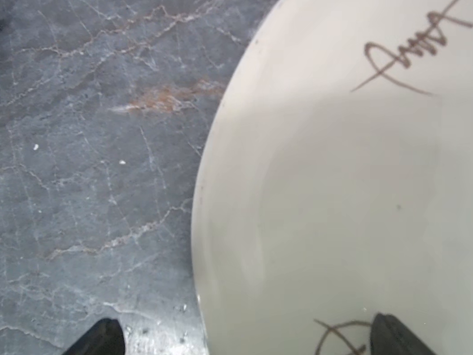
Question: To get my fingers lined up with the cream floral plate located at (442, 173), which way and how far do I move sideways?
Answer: 2.5in to the right, more or less.

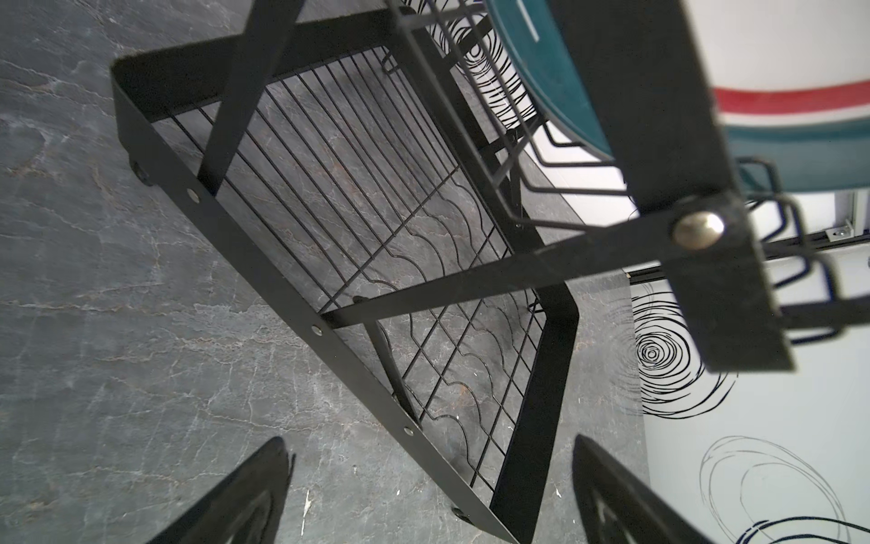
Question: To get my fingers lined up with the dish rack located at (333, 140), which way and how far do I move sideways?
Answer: 3.5in to the left, more or less.

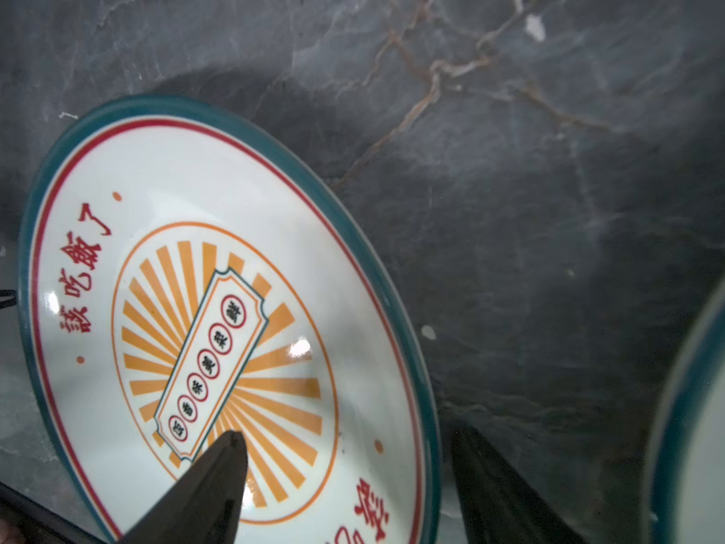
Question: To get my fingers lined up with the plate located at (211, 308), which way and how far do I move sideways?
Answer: 2.1in to the left, more or less.

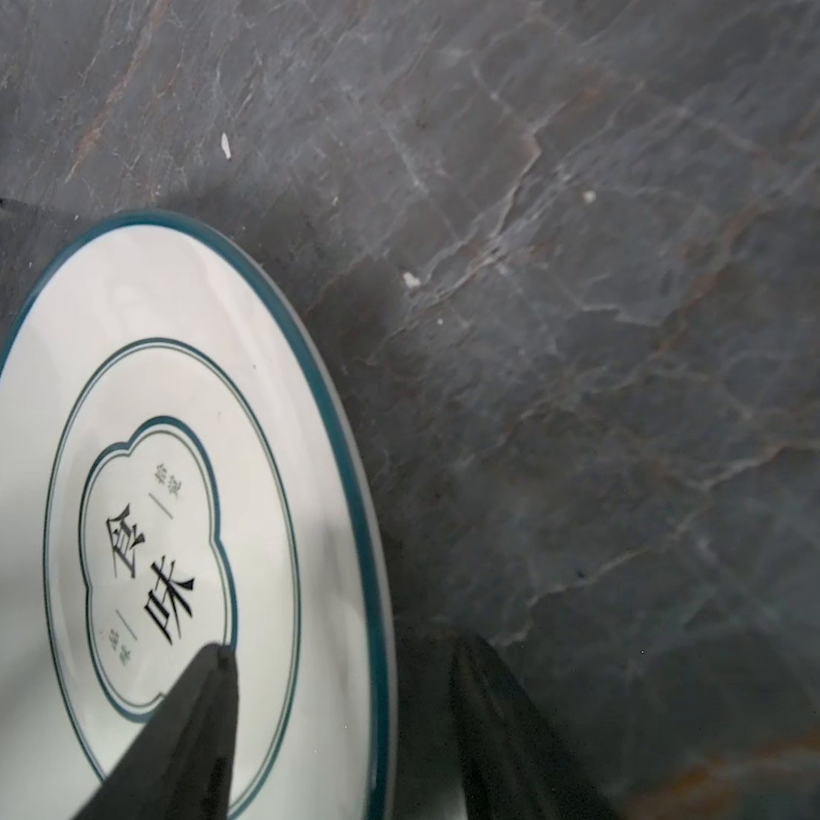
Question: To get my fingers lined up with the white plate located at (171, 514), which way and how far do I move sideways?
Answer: 1.9in to the left, more or less.

